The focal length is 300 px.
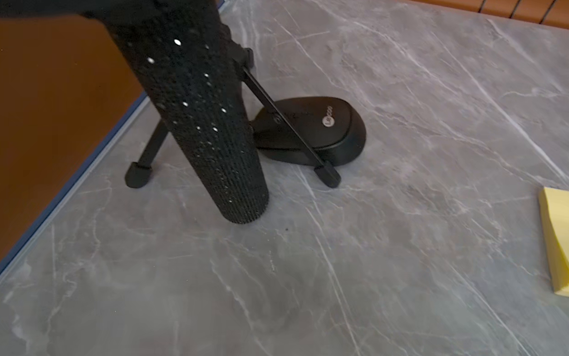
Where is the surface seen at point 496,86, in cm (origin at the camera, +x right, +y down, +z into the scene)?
(21.1, -8.4, 29.8)

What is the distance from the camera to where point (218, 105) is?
0.452ft

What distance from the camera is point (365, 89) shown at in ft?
1.009

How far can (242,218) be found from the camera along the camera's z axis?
0.218m

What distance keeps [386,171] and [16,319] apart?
287 millimetres

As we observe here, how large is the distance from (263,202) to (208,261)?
0.057 meters

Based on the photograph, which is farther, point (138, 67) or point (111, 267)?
point (111, 267)

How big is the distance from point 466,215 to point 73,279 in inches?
11.62

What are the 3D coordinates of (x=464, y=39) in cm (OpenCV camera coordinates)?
(20.1, -14.2, 33.9)

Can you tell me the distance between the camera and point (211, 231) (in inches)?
9.30

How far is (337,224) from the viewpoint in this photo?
22.9cm

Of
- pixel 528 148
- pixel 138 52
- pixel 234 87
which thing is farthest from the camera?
pixel 528 148

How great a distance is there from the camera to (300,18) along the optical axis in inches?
14.99

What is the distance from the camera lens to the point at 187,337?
0.642 feet

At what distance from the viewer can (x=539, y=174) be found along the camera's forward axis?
9.42 inches

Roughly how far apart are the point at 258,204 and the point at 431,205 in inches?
5.31

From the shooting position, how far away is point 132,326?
0.203 meters

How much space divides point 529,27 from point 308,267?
36.6cm

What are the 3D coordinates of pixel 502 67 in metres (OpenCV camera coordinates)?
(0.227, -0.105, 0.311)

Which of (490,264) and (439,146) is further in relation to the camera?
(439,146)

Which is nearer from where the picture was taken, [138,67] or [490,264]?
[138,67]

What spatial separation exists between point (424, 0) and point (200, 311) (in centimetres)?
44.4

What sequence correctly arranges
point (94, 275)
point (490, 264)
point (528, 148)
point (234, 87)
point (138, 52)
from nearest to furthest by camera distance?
point (138, 52) < point (234, 87) < point (490, 264) < point (94, 275) < point (528, 148)
